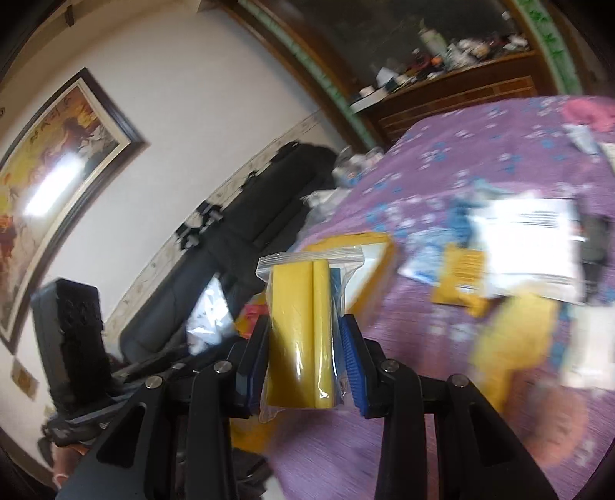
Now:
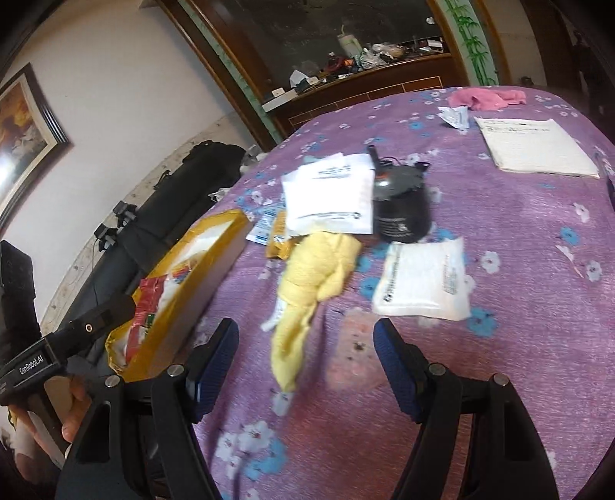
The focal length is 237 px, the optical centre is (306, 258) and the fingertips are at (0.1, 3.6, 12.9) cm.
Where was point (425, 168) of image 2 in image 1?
[608, 226]
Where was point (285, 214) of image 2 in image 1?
[476, 259]
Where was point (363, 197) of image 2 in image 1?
[571, 257]
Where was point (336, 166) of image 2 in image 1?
[539, 209]
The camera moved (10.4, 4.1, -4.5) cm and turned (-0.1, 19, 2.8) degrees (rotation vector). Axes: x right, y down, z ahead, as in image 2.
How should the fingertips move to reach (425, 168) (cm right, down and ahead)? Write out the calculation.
Match in image 1: (608, 226)
Lens distortion: too large to triangulate
Depth by eye ~ 17.8 cm
Right of the camera ~ 10.4 cm
Down from the camera ~ -7.9 cm
From the fingertips = (right, down, depth) - fingertips = (10.4, -7.9, 17.8) - (0.1, 3.6, 12.9) = (10.3, -11.5, 4.9) cm
Between the fingers? no
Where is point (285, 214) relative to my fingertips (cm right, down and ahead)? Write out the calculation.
Match in image 1: (476, 259)
Lens distortion: too large to triangulate
Depth by eye ~ 24.5 cm
Right of the camera = (x - centre x) * depth / focal length = (285 - 306) * 24.5 / 237 = -2.2 cm
Down from the camera = (y - centre y) * depth / focal length = (214 - 258) * 24.5 / 237 = -4.5 cm
From the fingertips = (right, down, depth) - fingertips = (-2.2, -4.5, 24.5) - (0.1, 3.6, 12.9) = (-2.3, -8.1, 11.6) cm
Between the fingers? no
